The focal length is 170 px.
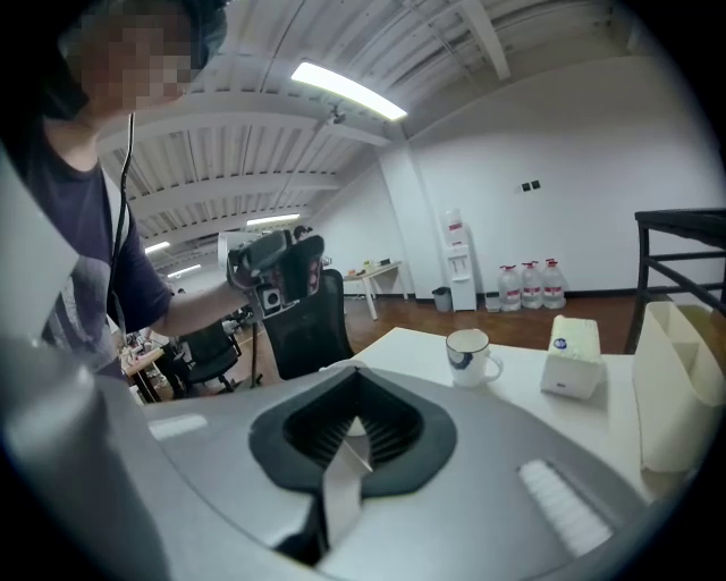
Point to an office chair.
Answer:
(301, 323)

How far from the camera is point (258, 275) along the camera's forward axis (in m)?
0.209
